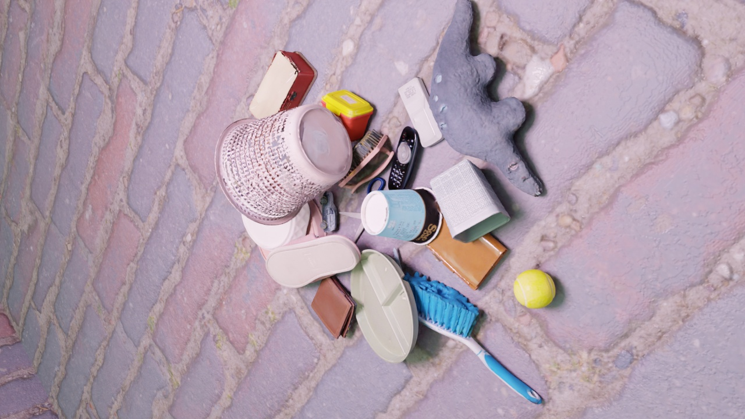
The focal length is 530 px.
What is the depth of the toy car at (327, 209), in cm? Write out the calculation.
Edge pixels: (328, 191), (329, 233)
True span: about 9.1 cm
Apparent span = sqrt((329 - 328)^2 + (233 - 191)^2) = 42 px
Depth = focal length * true span / apparent span = 530 * 9.1 / 42 = 114.8 cm
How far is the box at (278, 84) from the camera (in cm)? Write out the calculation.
Edge pixels: (296, 51), (262, 118)
True span: about 16.3 cm
Apparent span = sqrt((296 - 262)^2 + (118 - 51)^2) = 75 px
Depth = focal length * true span / apparent span = 530 * 16.3 / 75 = 115.2 cm
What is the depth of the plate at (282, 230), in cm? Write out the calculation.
Edge pixels: (245, 229), (310, 217)
True span: about 15.3 cm
Apparent span = sqrt((310 - 245)^2 + (229 - 217)^2) = 66 px
Depth = focal length * true span / apparent span = 530 * 15.3 / 66 = 122.9 cm
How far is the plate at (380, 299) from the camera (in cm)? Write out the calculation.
Edge pixels: (370, 248), (399, 362)
True span: about 23.4 cm
Apparent span = sqrt((399 - 370)^2 + (362 - 248)^2) = 118 px
Depth = focal length * true span / apparent span = 530 * 23.4 / 118 = 105.1 cm
